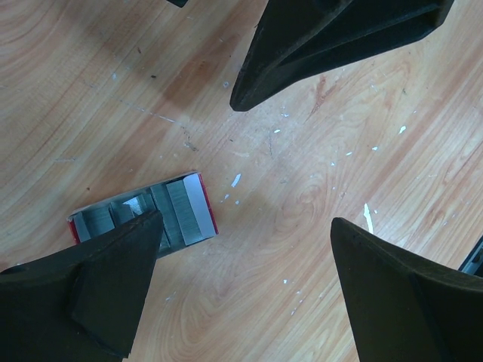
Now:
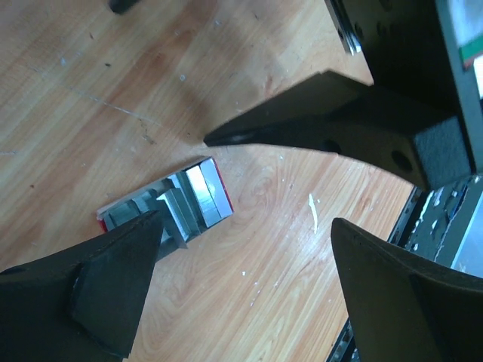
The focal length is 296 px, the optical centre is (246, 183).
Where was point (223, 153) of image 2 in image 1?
[266, 159]
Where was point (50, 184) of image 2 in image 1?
[102, 187]
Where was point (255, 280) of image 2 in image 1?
[297, 290]
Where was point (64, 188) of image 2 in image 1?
[114, 191]
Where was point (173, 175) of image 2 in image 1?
moved
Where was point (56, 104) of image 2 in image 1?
[108, 115]
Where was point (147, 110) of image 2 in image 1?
[190, 118]
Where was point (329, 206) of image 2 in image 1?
[389, 217]
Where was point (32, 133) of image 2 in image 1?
[88, 142]
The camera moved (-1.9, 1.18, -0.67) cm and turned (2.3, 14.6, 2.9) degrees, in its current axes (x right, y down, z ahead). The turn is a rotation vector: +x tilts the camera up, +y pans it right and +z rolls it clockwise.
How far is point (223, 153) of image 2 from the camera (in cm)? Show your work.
Same point in image 1: (266, 159)
Lens distortion: small
Without the rotation = (266, 159) rotated by (-2.3, -14.6, -2.9) degrees = (189, 172)
Parallax in x = 189 − 223 = -34 px
Pixels from centre = 189 − 246 = -57 px
Depth = (focal length × move right − pixels from centre × move ahead) / parallax = (296 × (-1.9) − (-57) × (-0.67)) / (-34) = (-562.4 − 38.19) / (-34) = -600.59 / (-34) = 17.7 cm
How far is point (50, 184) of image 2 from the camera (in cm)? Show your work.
Same point in image 1: (102, 187)
Lens distortion: small
Without the rotation = (102, 187) rotated by (-2.3, -14.6, -2.9) degrees = (-7, 212)
Parallax in x = -7 − 50 = -57 px
Pixels from centre = -7 − 246 = -253 px
Depth = (focal length × move right − pixels from centre × move ahead) / parallax = (296 × (-1.9) − (-253) × (-0.67)) / (-57) = (-562.4 − 169.51) / (-57) = -731.91 / (-57) = 12.8 cm
